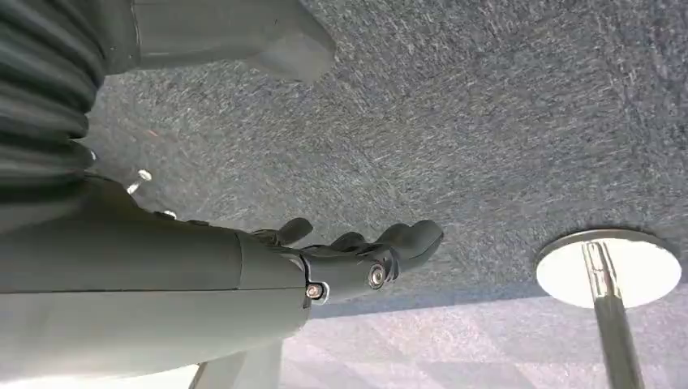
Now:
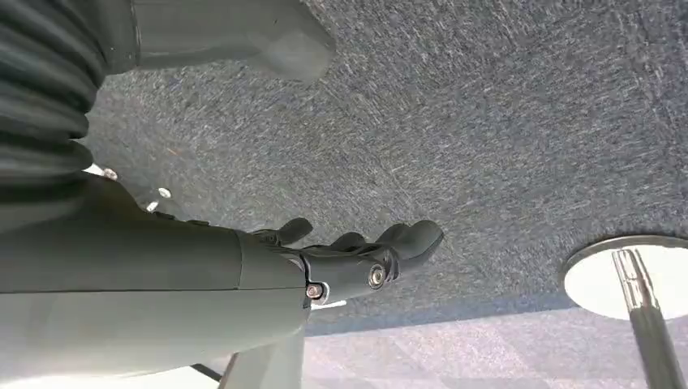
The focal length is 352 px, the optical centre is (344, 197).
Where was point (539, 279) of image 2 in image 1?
[513, 268]
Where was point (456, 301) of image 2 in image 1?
[433, 289]
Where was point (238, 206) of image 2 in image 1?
[221, 190]
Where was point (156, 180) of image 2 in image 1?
[136, 162]
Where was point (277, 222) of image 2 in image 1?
[260, 208]
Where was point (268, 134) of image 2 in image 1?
[252, 120]
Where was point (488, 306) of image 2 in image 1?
[464, 294]
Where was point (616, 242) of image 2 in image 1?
[585, 235]
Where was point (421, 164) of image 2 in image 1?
[404, 155]
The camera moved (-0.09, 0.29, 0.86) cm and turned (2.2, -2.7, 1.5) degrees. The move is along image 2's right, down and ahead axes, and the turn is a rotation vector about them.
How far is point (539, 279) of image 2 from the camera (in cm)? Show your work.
In image 1: (513, 268)
Lens distortion: small
Without the rotation = (513, 268) rotated by (-2.2, 2.7, -1.5) degrees = (538, 279)
Parallax in x = 538 − 539 = -1 px, too small to triangulate
Depth ≈ 88.1 cm
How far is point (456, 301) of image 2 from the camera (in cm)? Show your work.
In image 1: (433, 289)
Lens distortion: small
Without the rotation = (433, 289) rotated by (-2.2, 2.7, -1.5) degrees = (455, 302)
Parallax in x = 455 − 456 = -1 px, too small to triangulate
Depth ≈ 103.0 cm
